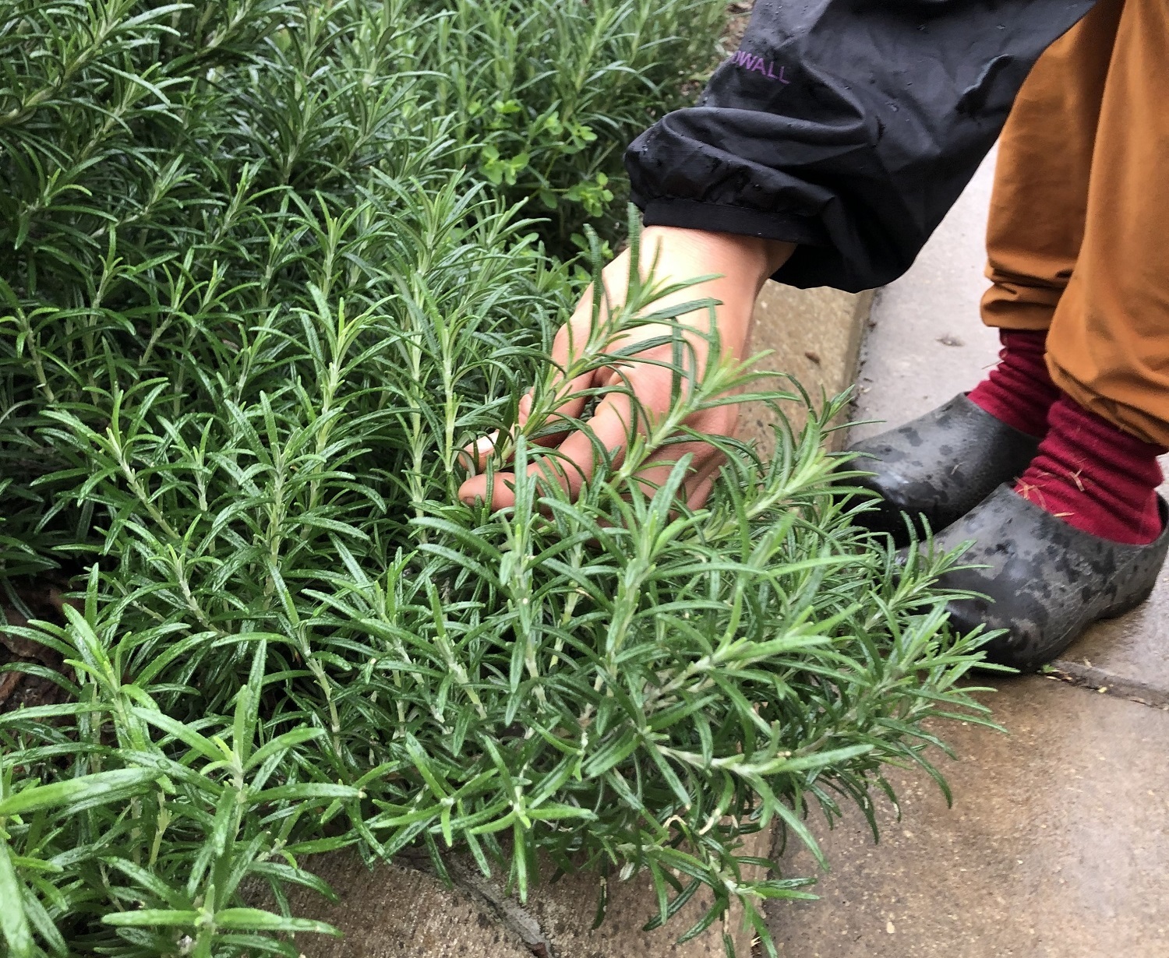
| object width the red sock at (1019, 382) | 0.3 ft |
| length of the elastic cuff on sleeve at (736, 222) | 0.3 ft |
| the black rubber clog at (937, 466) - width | 0.3 ft |
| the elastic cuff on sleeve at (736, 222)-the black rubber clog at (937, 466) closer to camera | the elastic cuff on sleeve |
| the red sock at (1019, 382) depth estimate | 4.1 ft |
